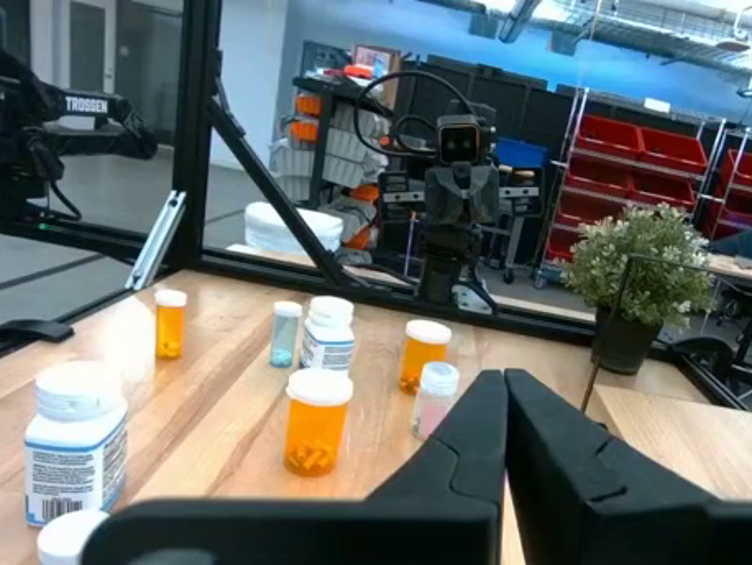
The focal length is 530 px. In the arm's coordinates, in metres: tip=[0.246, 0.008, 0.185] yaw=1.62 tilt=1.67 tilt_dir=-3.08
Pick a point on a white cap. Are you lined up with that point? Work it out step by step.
White cap: at (317, 386)
Spot straight below the gripper: below the picture
Offset right in the picture ≈ -0.079 m
Offset up in the picture ≈ 0.243 m
Picture right, in the arm's axes = (cos(yaw), sin(yaw)) = (cos(1.62), sin(1.62)) = (-0.049, 0.999)
Picture up, in the arm's axes = (-sin(yaw), cos(yaw)) = (-0.999, -0.049)
Move = offset right × picture right + offset up × picture up = -0.079 × (-0.049, 0.999) + 0.243 × (-0.999, -0.049) = (-0.239, -0.091) m
Goal = tip + move = (0.246, 0.008) + (-0.239, -0.091) = (0.007, -0.083) m
Length of the move = √((-0.239)² + (-0.091)²) = 0.256 m
Lined up (within 0.02 m)? 0.256 ≥ 0.02, so no
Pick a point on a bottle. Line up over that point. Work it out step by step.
Bottle: at (76, 429)
Spot straight below the gripper: below the picture
Offset right in the picture ≈ -0.187 m
Offset up in the picture ≈ 0.152 m
Picture right, in the arm's axes = (cos(yaw), sin(yaw)) = (cos(1.62), sin(1.62)) = (-0.049, 0.999)
Picture up, in the arm's axes = (-sin(yaw), cos(yaw)) = (-0.999, -0.049)
Move = offset right × picture right + offset up × picture up = -0.187 × (-0.049, 0.999) + 0.152 × (-0.999, -0.049) = (-0.143, -0.194) m
Goal = tip + move = (0.246, 0.008) + (-0.143, -0.194) = (0.103, -0.186) m
Length of the move = √((-0.143)² + (-0.194)²) = 0.241 m
Already lined up (within 0.02 m)? 0.241 ≥ 0.02, so no
